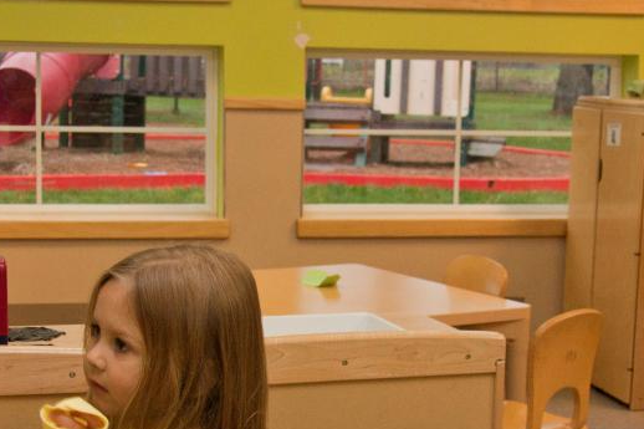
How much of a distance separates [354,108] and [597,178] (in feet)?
3.61

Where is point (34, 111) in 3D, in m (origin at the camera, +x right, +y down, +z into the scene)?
(-1.22, -0.44, 5.38)

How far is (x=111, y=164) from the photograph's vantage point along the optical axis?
5455 millimetres

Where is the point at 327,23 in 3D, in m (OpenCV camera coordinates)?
(0.02, -0.81, 5.39)

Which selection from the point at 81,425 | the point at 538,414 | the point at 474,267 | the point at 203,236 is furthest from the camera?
the point at 203,236

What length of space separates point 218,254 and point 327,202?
3983 mm

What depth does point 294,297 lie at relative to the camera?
3729 mm

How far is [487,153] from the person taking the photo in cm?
581

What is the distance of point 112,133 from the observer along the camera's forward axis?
17.8ft

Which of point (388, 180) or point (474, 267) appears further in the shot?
point (388, 180)

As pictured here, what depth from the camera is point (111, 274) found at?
5.32 feet

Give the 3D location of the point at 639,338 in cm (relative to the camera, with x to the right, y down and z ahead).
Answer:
(126, 50, 506)

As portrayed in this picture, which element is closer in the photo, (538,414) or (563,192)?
(538,414)

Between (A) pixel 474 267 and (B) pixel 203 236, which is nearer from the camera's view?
(A) pixel 474 267

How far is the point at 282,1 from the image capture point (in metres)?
5.34

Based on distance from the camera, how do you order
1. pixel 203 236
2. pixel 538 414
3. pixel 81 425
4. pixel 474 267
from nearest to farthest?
pixel 81 425 → pixel 538 414 → pixel 474 267 → pixel 203 236

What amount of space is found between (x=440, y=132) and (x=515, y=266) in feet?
2.28

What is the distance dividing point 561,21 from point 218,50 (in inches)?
59.4

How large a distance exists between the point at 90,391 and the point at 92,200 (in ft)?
12.8

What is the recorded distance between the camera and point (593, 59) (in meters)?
5.82

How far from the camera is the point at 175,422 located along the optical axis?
5.14 ft

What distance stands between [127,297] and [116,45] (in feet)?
12.6

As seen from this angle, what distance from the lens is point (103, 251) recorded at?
525 centimetres
